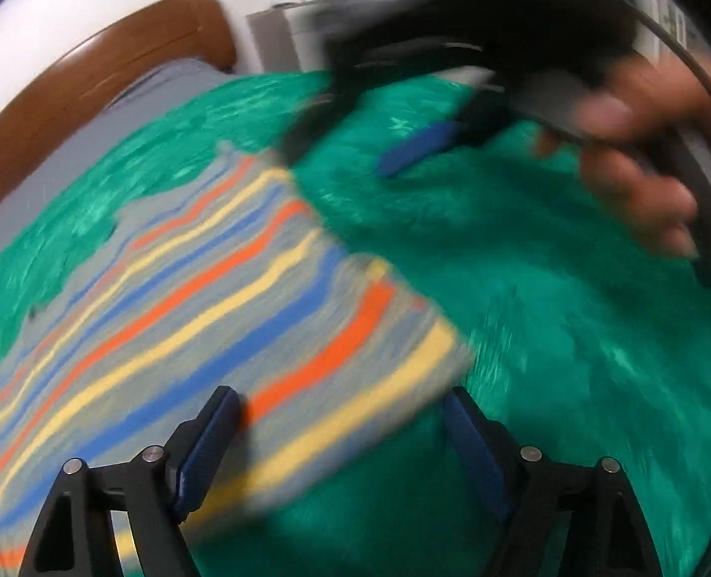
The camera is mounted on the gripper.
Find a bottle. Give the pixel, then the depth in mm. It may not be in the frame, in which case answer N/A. N/A
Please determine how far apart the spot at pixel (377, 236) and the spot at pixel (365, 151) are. 107 mm
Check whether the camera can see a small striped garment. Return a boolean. True
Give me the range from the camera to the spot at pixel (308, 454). 96 mm
